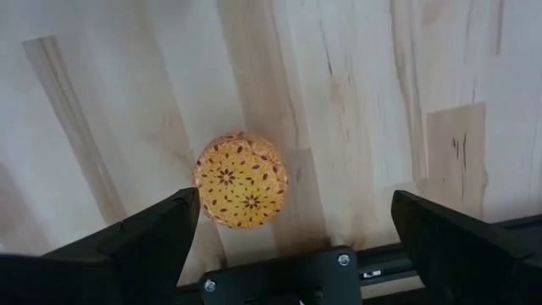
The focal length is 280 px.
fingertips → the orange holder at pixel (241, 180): 2.7 inches.
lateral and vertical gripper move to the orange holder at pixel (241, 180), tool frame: 1.1 inches to the left / 0.8 inches down.
